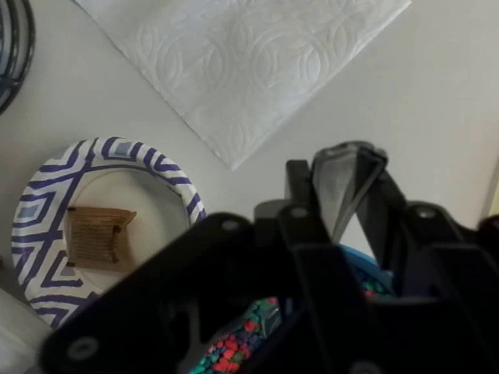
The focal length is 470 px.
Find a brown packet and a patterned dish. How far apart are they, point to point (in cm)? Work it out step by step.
Brown packet: pixel (97, 230), depth ≈ 35.9 cm
Patterned dish: pixel (109, 172), depth ≈ 36.3 cm
Offset in the image plane ≈ 4.4 cm
Depth offset = 36.3 − 35.9 = 0.4 cm
Distance = √(offset in the image plane² + depth offset²) = √(4.4² + 0.4²) = 4.4 cm
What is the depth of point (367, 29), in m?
0.341
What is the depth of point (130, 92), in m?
0.375
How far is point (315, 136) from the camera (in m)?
0.347
